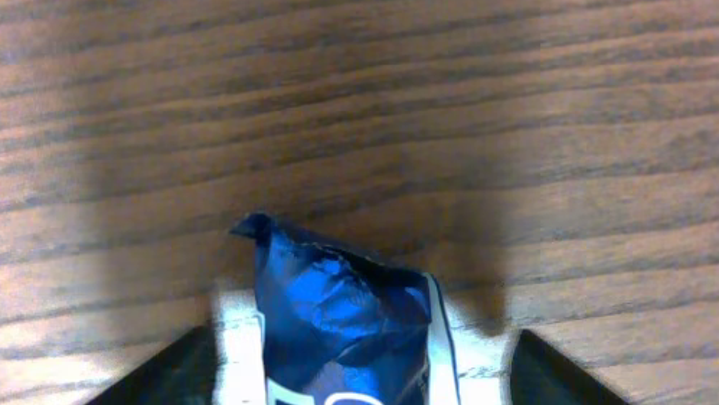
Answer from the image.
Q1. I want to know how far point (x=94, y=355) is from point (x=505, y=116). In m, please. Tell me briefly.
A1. approx 0.096 metres

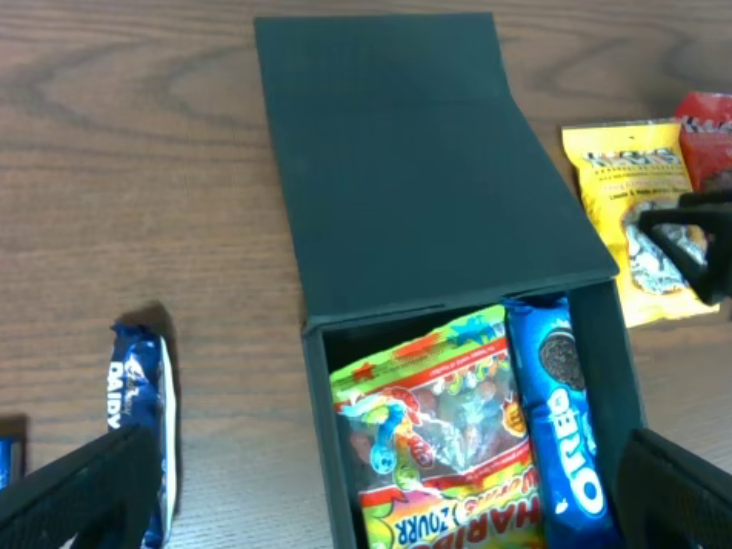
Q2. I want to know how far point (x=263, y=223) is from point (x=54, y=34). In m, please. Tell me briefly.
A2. approx 0.196 metres

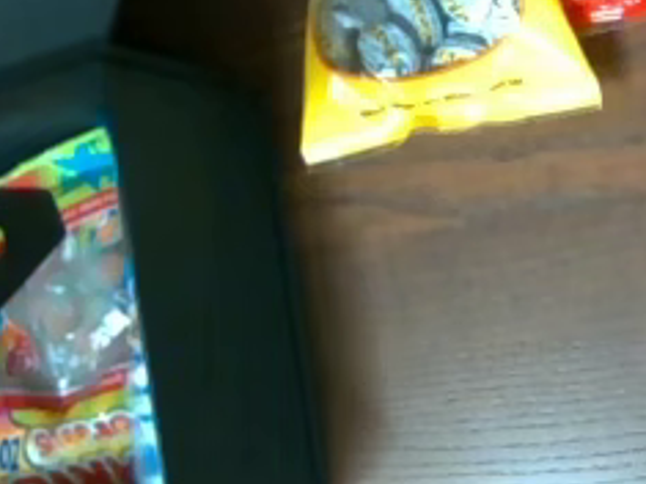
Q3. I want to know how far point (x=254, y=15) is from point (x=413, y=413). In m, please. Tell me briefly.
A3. approx 0.173 metres

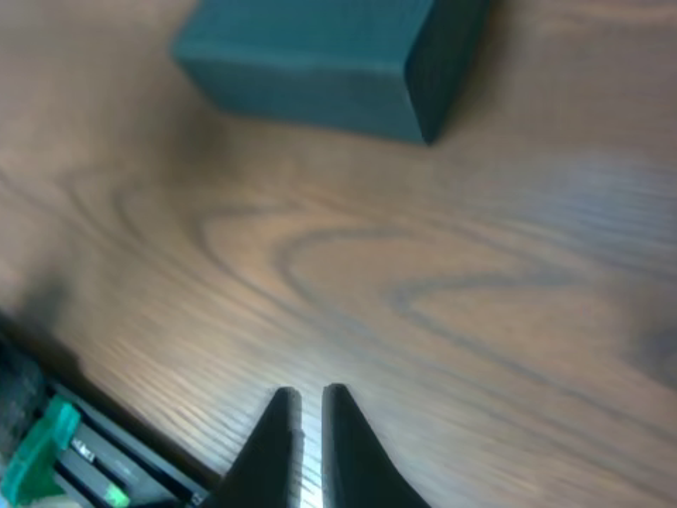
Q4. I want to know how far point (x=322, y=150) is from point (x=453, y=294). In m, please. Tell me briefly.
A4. approx 0.160 metres

